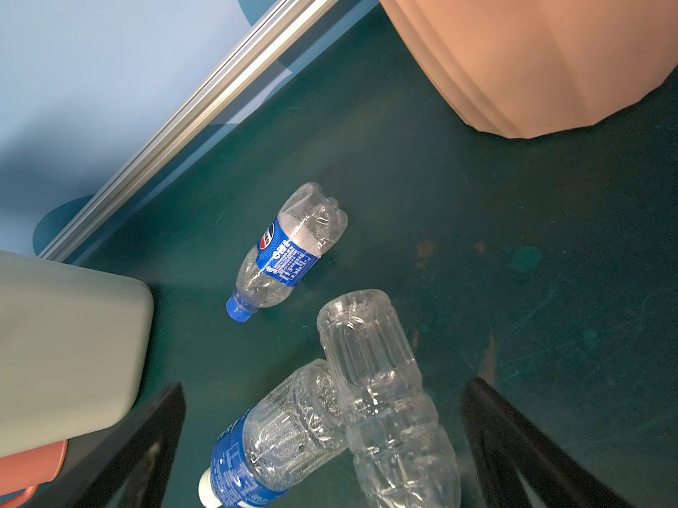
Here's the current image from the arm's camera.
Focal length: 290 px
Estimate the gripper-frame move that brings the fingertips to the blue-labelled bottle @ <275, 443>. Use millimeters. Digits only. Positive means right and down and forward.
-27, 137, 61

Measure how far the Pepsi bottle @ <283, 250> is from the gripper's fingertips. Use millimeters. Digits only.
174

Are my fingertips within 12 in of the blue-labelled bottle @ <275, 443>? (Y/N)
Y

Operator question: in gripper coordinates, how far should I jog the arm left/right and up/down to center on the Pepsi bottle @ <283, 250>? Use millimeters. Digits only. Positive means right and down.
-25, 44

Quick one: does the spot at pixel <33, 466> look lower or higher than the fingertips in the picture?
lower

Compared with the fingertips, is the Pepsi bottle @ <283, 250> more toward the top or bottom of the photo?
top

